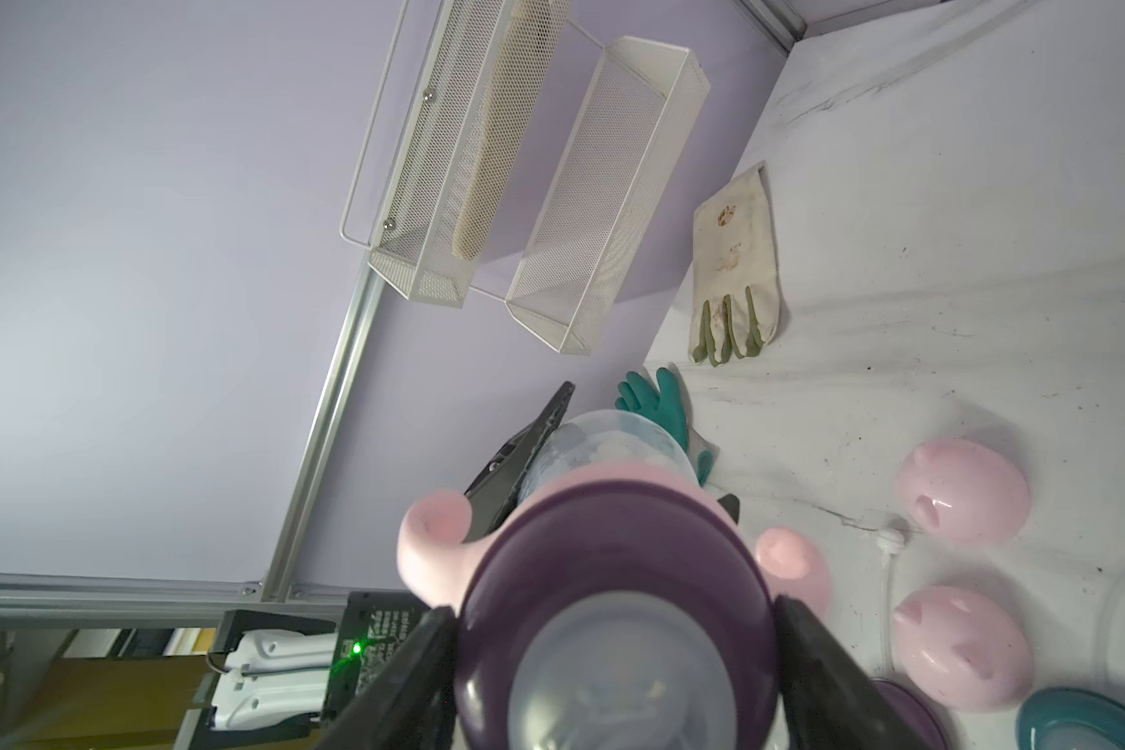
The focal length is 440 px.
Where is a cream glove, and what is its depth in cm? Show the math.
Pixel: (734, 316)
Endpoints: (732, 354), (740, 175)
Size in the image = √((740 − 732)² + (354 − 175)²) = 179 px
Actual size ≈ 23.7 cm
Depth = focal length × actual size / size in the image = 440 × 23.7 / 179 = 58.3 cm
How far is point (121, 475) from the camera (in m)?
0.535
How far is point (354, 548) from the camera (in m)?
0.682
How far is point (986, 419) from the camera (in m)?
0.312
